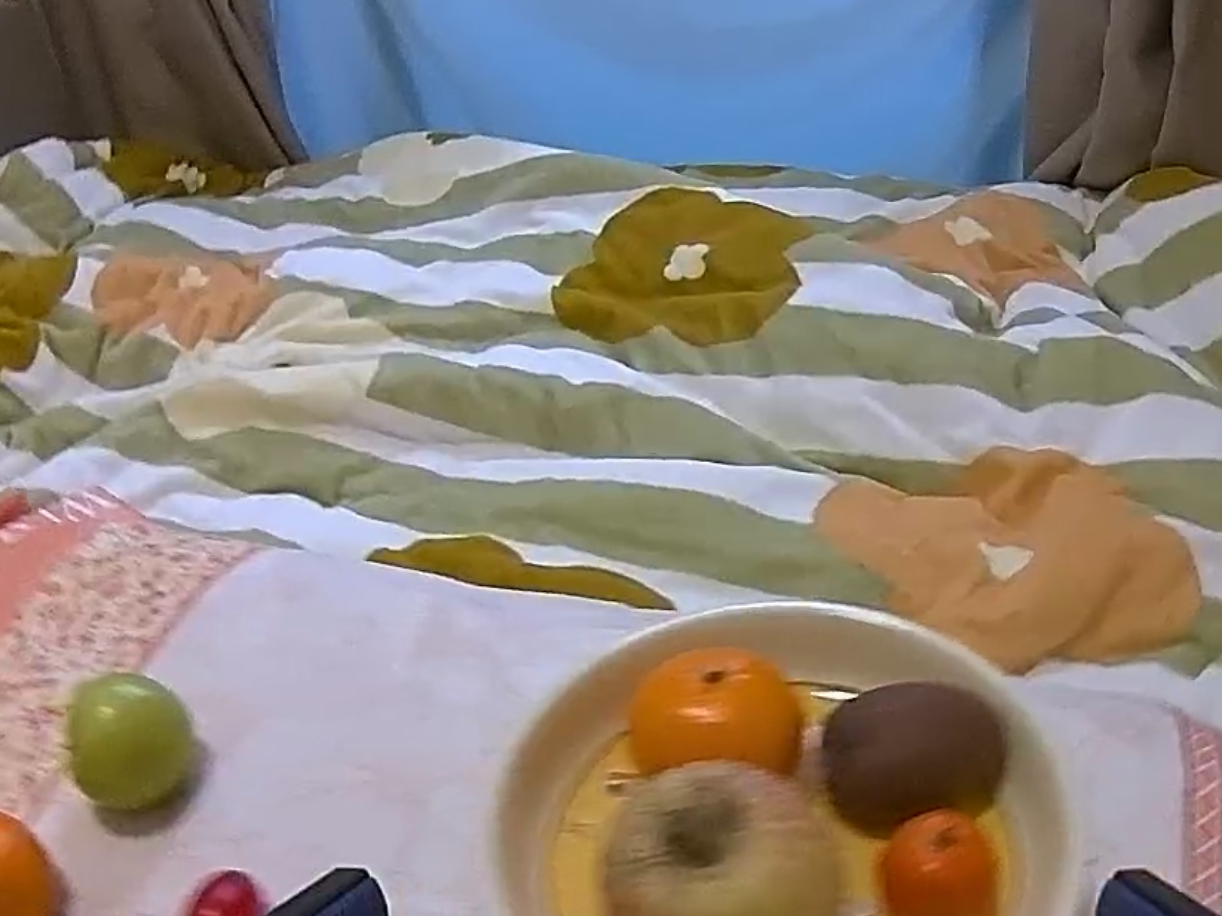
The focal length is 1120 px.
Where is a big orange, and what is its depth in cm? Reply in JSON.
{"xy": [713, 708], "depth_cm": 36.7}
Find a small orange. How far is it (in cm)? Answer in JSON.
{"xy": [943, 875], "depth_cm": 33.7}
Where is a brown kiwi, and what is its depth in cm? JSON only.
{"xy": [913, 753], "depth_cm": 36.8}
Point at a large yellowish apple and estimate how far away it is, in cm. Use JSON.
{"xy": [720, 894], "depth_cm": 29.7}
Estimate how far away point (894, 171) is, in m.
1.478
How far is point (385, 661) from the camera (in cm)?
46.0
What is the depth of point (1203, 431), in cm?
81.8
